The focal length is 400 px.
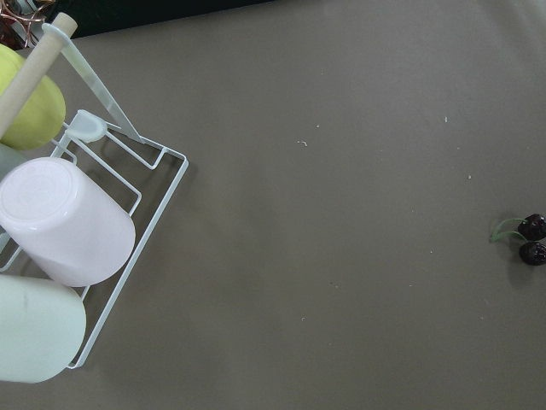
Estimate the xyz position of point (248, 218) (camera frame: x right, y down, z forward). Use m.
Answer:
(-0.026, 0.011, 0.414)

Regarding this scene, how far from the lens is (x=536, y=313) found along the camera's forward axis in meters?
0.396

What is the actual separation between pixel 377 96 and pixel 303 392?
326 mm

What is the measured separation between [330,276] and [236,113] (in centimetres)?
20.6

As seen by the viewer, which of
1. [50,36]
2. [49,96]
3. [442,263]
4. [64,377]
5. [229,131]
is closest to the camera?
[50,36]

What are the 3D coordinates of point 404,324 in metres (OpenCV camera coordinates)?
(0.129, 0.114, 0.389)

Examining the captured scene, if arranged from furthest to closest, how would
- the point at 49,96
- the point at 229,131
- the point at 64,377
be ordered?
the point at 229,131 > the point at 64,377 > the point at 49,96

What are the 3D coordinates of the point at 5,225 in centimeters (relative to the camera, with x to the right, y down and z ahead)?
(-16.3, 1.1, 24.1)

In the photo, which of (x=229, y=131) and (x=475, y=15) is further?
(x=475, y=15)

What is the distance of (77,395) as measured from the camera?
0.364 meters

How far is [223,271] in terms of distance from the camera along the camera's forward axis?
398 mm

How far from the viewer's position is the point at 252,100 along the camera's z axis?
0.451 meters

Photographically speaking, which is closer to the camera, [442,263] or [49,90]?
[49,90]

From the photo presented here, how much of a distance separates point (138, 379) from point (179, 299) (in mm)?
80

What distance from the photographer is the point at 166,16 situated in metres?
0.473

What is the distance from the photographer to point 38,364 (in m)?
0.267

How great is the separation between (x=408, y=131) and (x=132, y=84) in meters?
0.317

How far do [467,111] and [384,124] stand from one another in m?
0.099

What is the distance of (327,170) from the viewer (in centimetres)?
43.0

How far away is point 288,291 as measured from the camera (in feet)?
1.294

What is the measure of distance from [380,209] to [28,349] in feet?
1.081

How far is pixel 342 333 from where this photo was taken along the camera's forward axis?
38.5cm

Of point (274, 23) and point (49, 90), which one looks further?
point (274, 23)
